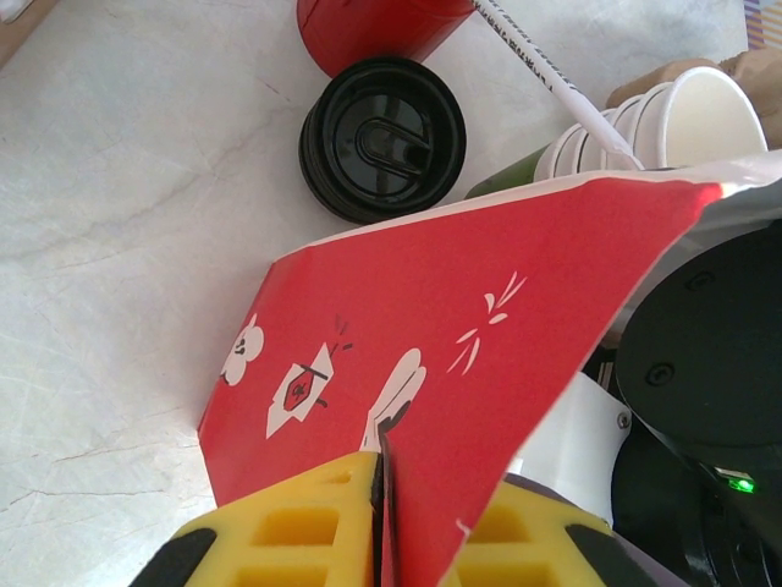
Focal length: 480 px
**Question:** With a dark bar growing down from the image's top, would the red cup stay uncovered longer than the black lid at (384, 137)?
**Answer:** no

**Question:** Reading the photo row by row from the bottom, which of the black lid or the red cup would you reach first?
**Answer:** the black lid

